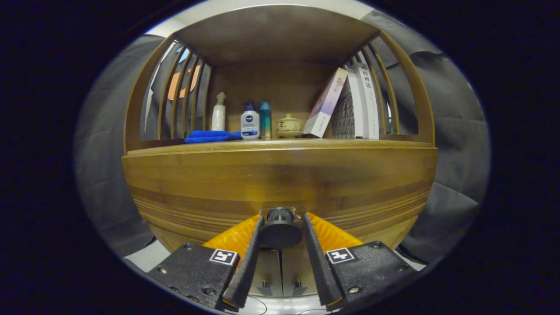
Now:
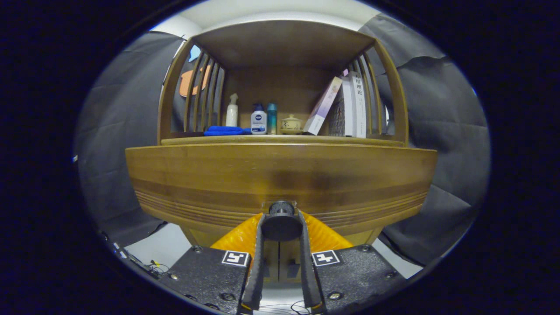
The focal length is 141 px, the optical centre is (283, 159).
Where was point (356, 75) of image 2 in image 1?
[362, 67]
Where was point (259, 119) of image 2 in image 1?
[250, 120]
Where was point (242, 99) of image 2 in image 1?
[230, 99]
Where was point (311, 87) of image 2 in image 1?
[309, 82]
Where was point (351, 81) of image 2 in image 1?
[357, 73]
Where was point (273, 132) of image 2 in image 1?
[267, 135]
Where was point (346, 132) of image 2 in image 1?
[356, 132]
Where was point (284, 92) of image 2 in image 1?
[278, 88]
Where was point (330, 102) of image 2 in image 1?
[335, 97]
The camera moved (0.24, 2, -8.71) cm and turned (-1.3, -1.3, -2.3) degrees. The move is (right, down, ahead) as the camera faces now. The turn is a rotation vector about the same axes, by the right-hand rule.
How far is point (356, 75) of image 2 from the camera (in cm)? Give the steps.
Same point in image 1: (362, 67)
Lens distortion: too large to triangulate
Estimated depth ≈ 34.5 cm
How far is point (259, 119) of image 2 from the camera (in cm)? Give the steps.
Same point in image 1: (250, 120)
Lens distortion: too large to triangulate
Estimated depth ≈ 50.9 cm
